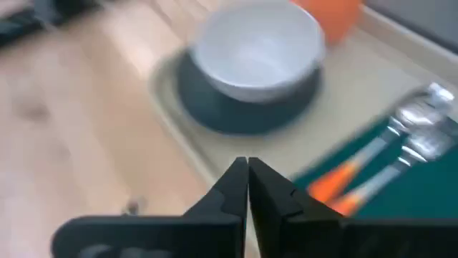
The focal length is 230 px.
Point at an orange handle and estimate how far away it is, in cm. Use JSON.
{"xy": [326, 187], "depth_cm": 25.0}
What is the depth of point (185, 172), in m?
0.286
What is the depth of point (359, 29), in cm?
36.0
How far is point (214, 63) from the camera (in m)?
0.292
